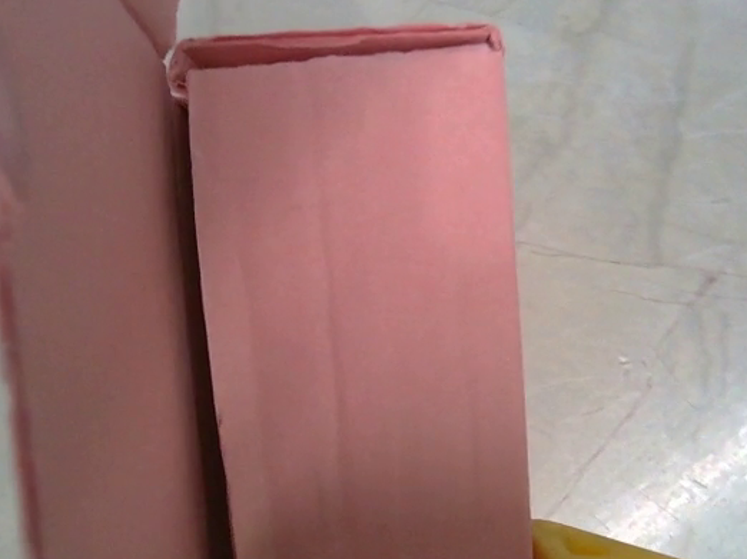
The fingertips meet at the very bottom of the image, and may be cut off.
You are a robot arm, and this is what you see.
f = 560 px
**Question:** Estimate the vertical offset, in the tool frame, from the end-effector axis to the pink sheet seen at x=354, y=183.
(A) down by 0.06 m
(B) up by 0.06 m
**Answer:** B

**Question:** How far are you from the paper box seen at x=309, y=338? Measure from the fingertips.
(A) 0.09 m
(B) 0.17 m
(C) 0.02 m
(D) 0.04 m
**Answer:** D

